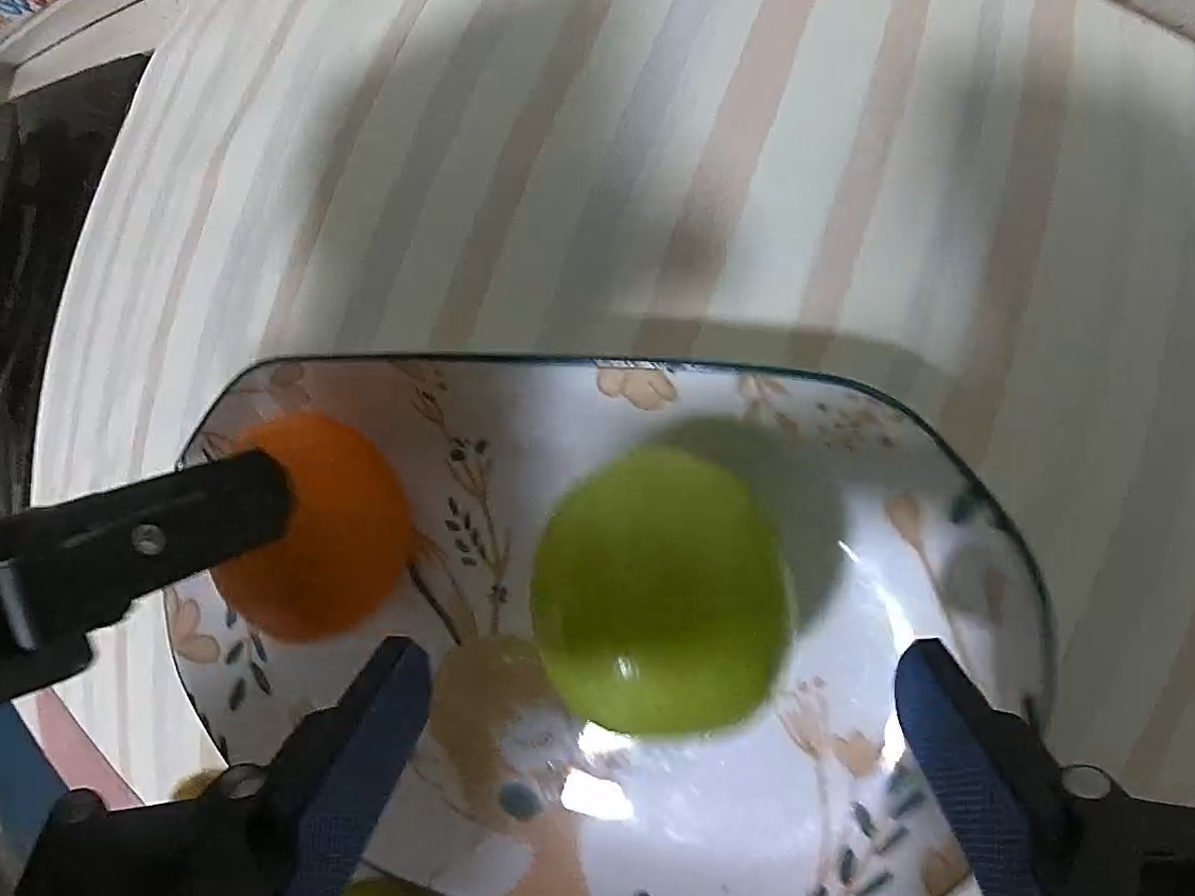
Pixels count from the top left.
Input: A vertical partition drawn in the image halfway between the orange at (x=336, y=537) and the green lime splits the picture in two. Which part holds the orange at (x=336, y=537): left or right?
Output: Left.
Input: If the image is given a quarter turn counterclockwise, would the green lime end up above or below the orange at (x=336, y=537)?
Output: Above.
